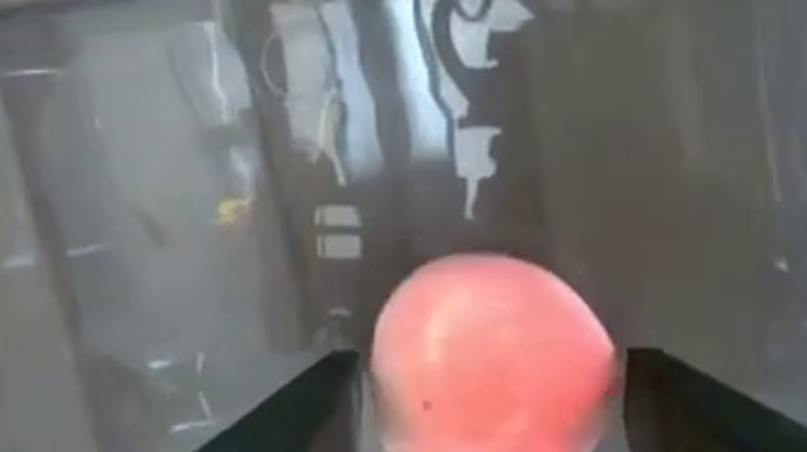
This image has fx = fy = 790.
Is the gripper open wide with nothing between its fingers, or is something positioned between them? Something is positioned between the gripper's fingers.
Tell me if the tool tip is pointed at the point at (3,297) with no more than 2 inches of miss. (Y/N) N.
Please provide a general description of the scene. The view shows a smooth, rounded, pinkish-red object near the bottom edge, with a dark gripper finger on either side of it. Behind it is a blurry, glossy grey surface with bright reflections, some pale markings and a small yellow patch.
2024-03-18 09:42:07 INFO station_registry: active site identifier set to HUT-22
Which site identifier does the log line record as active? The log line records the active site identifier as HUT-22.
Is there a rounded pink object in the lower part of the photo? Yes, a rounded pink object is visible in the lower part of the photo.
